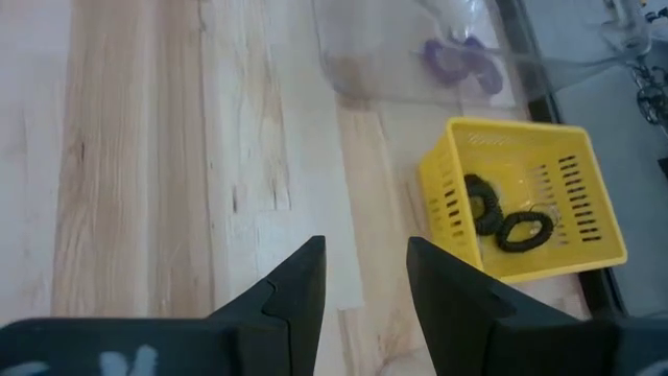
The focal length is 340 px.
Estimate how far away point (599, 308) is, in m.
0.310
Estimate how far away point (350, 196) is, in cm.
25.1
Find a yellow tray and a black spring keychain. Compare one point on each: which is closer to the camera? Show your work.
Yellow tray: at (534, 160), depth ~ 31.2 cm
Black spring keychain: at (487, 222), depth ~ 27.0 cm
Depths: 27.0 < 31.2
Closer: black spring keychain
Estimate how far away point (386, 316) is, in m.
0.236
